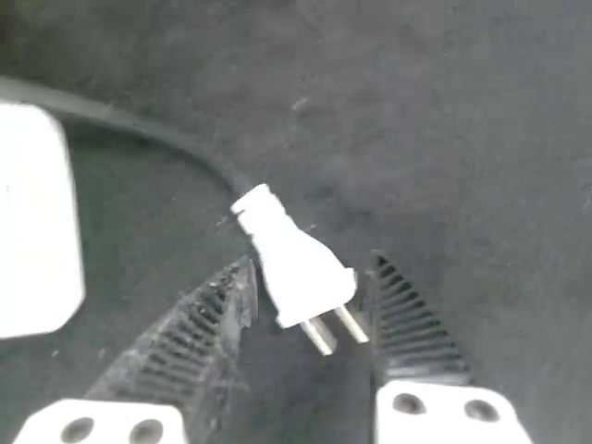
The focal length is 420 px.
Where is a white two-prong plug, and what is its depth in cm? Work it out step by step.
Position in the image: (296, 269)
Opposite edges: (264, 282), (334, 254)
Apparent size = sqrt((334 - 264)**2 + (282 - 254)**2) = 75 px
True size ~ 2.2 cm
Distance from the camera = focal length * true size / apparent size = 420 * 2.2 / 75 = 12.3 cm
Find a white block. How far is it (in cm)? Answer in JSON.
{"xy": [32, 223], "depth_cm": 10.0}
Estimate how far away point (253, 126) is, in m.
0.119
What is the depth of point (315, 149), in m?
0.126
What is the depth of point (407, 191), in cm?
13.7
